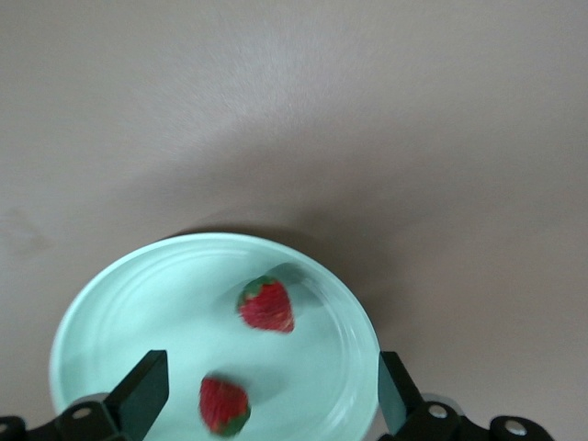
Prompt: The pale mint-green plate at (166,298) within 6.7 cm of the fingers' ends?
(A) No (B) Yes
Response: A

